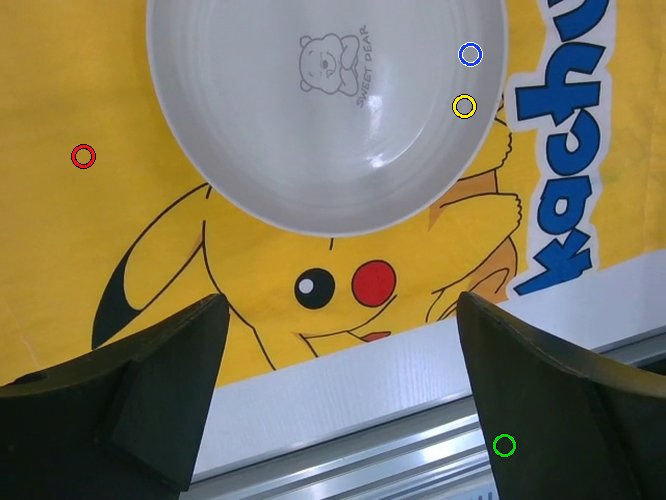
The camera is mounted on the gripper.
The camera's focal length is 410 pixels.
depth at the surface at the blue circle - 9.7 in
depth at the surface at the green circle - 4.2 in
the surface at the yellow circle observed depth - 10.0 in
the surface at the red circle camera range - 9.0 in
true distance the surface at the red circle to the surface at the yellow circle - 9.0 in
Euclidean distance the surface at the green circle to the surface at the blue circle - 8.9 in
